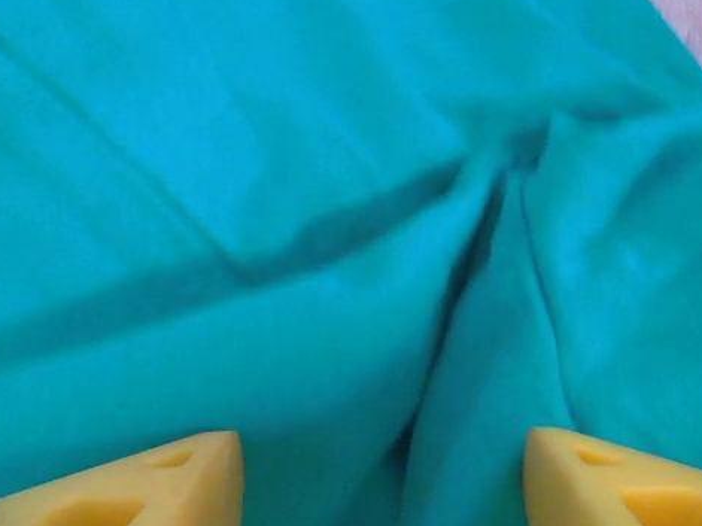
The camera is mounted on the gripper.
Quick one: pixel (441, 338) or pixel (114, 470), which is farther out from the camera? pixel (441, 338)
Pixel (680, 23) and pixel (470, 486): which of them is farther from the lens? pixel (680, 23)
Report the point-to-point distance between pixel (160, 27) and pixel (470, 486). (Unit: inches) 4.9
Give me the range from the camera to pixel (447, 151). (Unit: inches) 5.2
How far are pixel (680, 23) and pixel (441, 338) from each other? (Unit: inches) 8.1
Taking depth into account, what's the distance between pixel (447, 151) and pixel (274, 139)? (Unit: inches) 1.6
